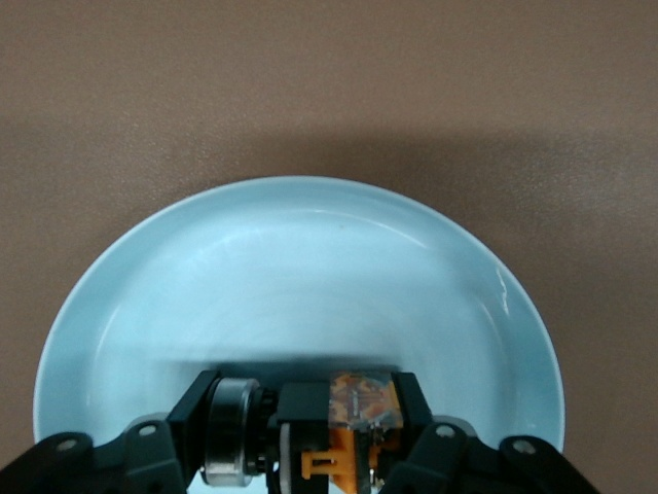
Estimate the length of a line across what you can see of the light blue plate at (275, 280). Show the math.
Actual size ~ 15.9 cm
Edge pixels: (62, 308), (537, 314)
Apparent size = sqrt((537 - 62)**2 + (314 - 308)**2) = 475 px
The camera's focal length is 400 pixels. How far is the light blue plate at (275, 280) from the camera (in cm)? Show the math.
Depth = focal length * actual size / apparent size = 400 * 15.9 / 475 = 13.4 cm
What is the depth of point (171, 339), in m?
0.15
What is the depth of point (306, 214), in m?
0.14
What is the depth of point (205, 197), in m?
0.13
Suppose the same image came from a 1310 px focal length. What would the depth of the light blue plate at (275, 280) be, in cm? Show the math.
Depth = focal length * actual size / apparent size = 1310 * 15.9 / 475 = 43.9 cm
